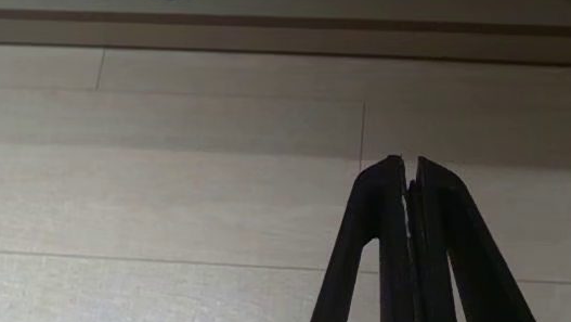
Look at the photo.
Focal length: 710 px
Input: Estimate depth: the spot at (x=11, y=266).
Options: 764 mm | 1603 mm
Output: 764 mm
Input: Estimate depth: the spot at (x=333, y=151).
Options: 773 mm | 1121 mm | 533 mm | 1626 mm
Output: 773 mm
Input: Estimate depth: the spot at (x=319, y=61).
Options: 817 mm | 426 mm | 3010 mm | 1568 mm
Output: 817 mm
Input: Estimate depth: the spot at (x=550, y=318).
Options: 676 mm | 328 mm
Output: 676 mm
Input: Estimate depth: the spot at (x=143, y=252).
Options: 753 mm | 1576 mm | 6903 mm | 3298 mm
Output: 753 mm
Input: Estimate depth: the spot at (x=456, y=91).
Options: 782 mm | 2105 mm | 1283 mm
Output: 782 mm
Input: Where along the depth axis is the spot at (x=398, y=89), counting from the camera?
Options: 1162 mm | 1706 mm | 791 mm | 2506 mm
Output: 791 mm
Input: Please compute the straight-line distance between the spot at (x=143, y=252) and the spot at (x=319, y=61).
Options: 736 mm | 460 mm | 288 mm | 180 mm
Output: 288 mm
